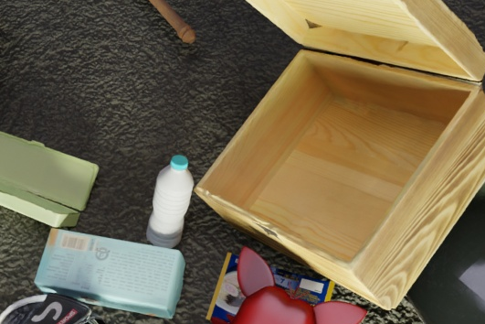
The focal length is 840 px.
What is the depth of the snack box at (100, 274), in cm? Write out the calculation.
Edge pixels: (40, 260), (182, 287)
Real size ≈ 17.8 cm
Size in pixels = sqrt((182 - 40)^2 + (287 - 260)^2) = 145 px
Depth = focal length * real size / size in pixels = 840 * 17.8 / 145 = 103.1 cm
